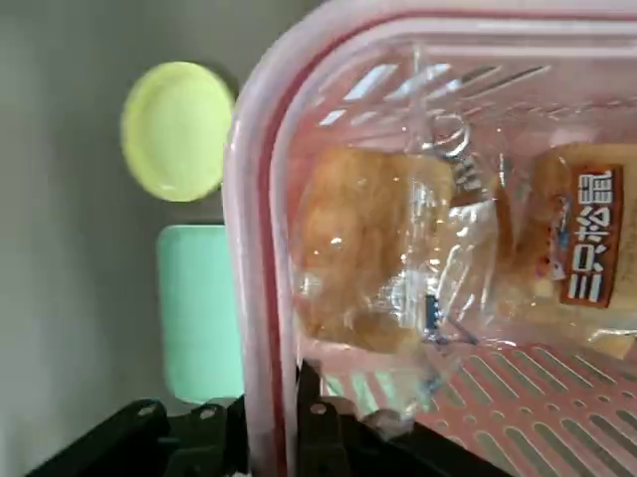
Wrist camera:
**Estimate depth: the spot at pixel <259, 132>.**
~89 mm

**Need depth of the spot at pixel <621, 258> from the camera.**
~230 mm

**Which one is deeper in the image, the spot at pixel <135, 398> or the spot at pixel <609, 107>?**
the spot at pixel <135, 398>

**Can you tell how far the spot at pixel <537, 394> is from the camera?**
~228 mm

